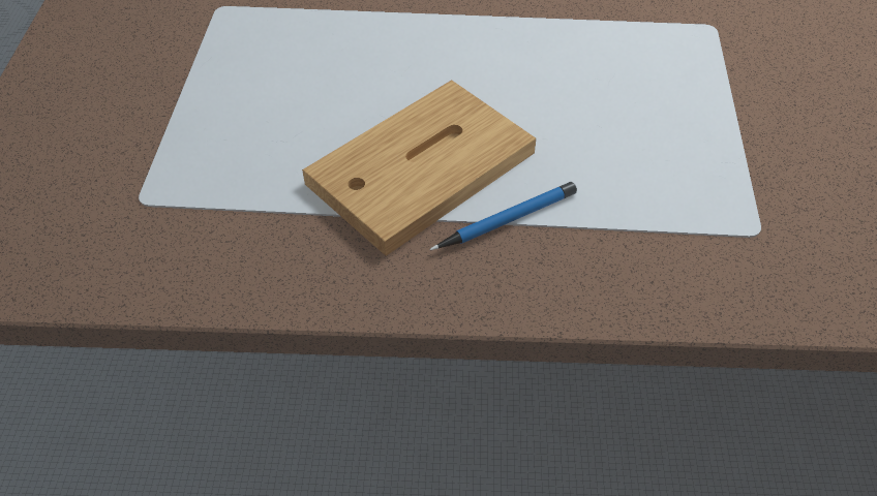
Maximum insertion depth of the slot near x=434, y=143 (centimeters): 0.9
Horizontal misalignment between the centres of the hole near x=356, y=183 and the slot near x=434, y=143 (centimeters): 7.1
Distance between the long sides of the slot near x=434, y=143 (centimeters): 1.3
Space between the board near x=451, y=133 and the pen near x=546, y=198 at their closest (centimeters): 1.9
